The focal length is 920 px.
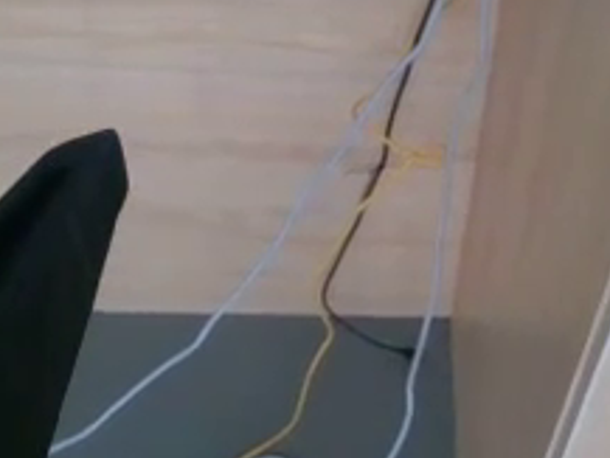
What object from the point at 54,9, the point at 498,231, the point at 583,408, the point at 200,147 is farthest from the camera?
the point at 200,147

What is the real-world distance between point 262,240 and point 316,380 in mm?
200

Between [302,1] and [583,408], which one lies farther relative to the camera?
[302,1]

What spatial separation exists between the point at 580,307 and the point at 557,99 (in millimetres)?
158

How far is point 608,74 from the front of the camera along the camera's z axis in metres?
0.504

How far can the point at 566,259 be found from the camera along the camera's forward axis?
1.944 ft

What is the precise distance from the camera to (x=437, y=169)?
1086mm

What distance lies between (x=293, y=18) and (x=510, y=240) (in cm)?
31.9

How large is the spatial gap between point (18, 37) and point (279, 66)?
0.265m

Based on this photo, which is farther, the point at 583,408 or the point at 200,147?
the point at 200,147

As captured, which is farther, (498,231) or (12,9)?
(12,9)

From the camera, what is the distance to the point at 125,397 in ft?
4.131

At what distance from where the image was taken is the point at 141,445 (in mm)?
1217

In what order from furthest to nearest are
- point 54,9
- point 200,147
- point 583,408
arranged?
1. point 200,147
2. point 54,9
3. point 583,408

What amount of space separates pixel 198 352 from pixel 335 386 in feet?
0.623

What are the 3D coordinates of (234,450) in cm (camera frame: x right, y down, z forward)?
(-7.9, 27.6, 120.1)

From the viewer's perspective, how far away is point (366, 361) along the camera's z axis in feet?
4.141

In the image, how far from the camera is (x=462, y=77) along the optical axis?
979 mm

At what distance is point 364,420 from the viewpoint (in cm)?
121.1

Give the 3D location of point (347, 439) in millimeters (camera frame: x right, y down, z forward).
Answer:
(59, 266, 1199)

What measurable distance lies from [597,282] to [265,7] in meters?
0.535

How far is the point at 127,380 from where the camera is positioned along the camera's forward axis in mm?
1273

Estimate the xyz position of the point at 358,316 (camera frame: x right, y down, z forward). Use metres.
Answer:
(0.080, 0.123, 1.303)
